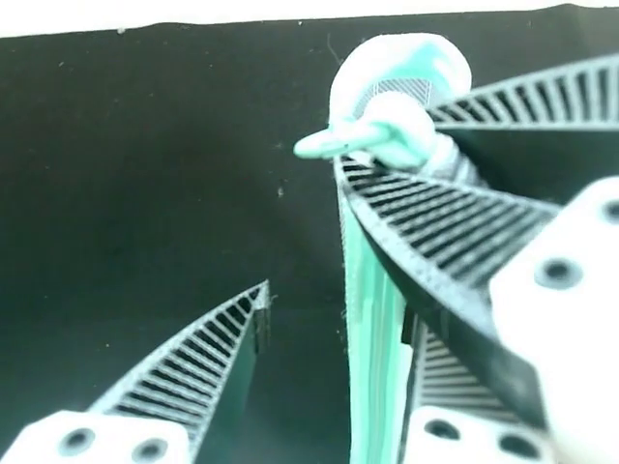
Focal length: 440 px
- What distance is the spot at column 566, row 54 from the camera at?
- approximately 16.3 in
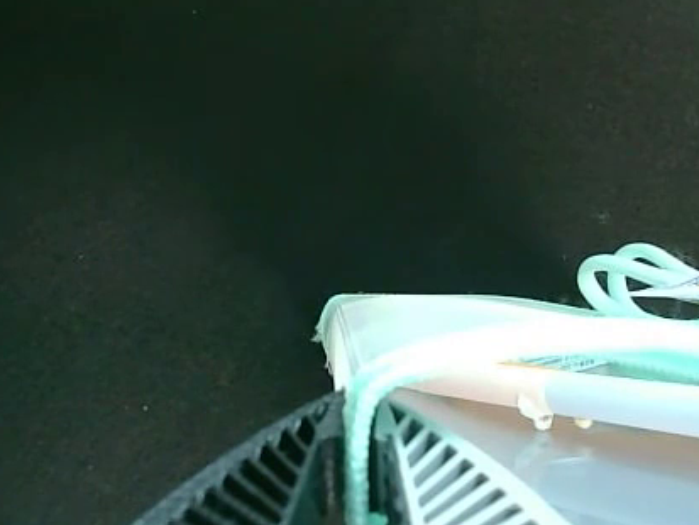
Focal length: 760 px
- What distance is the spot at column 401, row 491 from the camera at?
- approximately 4.1 in
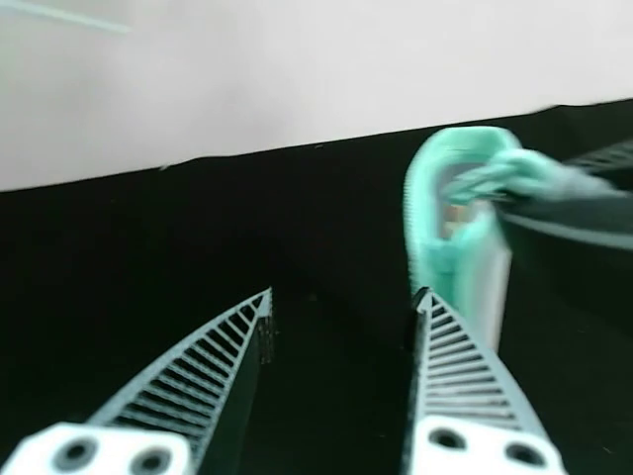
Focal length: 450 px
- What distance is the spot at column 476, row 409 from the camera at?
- approximately 3.4 in
